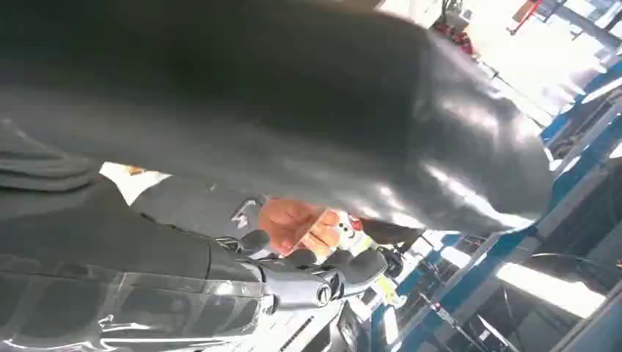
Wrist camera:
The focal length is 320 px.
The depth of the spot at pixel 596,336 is 1.80 metres.
